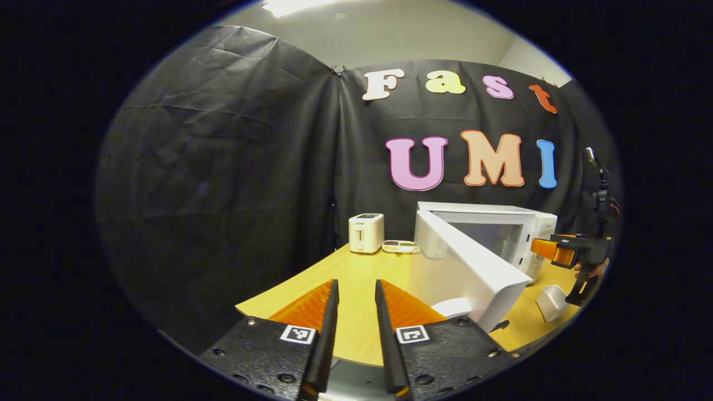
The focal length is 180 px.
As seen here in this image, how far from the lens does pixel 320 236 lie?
0.890 metres

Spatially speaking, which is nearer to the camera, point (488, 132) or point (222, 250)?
point (222, 250)

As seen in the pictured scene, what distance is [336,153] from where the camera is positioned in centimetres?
97.1

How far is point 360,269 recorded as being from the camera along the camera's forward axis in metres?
0.572

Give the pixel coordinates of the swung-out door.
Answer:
[473, 267]

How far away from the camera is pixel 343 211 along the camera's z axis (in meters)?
0.977

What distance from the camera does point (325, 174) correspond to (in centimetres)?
90.5

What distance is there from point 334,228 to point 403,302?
3.022ft

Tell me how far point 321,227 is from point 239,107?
0.733 m

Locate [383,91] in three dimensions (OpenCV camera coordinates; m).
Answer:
(0.170, -0.773, 0.871)

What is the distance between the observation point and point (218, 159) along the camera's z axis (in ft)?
1.300

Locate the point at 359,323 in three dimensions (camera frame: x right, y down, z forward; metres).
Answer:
(0.007, 0.281, 0.288)

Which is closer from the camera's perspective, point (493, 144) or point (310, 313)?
point (310, 313)

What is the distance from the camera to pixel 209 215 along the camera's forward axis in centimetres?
37.7

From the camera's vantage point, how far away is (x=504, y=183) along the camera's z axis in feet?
2.025

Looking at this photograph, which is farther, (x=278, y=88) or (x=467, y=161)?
(x=467, y=161)

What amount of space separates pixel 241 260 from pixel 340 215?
607mm

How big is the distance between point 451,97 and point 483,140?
1.074 feet
